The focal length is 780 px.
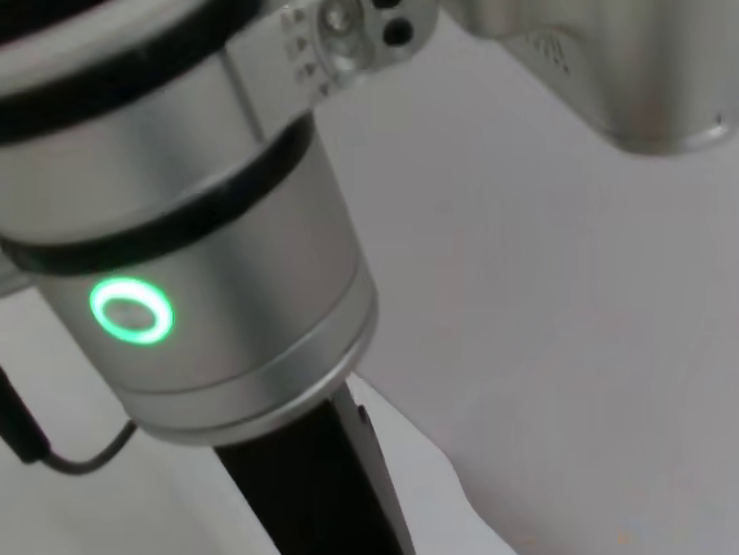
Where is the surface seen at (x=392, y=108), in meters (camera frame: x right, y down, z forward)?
(0.015, -0.112, 0.519)

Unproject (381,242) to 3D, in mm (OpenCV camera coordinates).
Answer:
(8, -24, 538)

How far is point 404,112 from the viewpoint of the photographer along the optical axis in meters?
0.51

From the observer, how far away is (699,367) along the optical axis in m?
0.40

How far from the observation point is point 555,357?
1.499ft

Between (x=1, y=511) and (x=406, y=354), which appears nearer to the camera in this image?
(x=1, y=511)

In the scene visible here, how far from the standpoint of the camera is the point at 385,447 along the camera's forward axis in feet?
1.66

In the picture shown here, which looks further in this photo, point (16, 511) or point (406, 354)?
point (406, 354)

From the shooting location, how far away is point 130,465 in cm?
41.0

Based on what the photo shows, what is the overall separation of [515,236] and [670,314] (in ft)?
0.33

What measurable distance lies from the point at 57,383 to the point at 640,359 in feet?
1.06

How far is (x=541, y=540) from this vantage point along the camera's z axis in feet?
1.57

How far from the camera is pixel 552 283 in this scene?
0.45 meters

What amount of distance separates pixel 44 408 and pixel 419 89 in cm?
29.2

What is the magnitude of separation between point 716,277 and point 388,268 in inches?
8.57

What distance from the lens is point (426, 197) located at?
50.8cm

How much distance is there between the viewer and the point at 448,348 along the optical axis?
510mm

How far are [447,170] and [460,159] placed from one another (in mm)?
12

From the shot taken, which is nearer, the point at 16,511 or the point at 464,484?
the point at 16,511

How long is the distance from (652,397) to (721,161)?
0.13 metres

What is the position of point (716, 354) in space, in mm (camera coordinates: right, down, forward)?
(175, 39, 395)
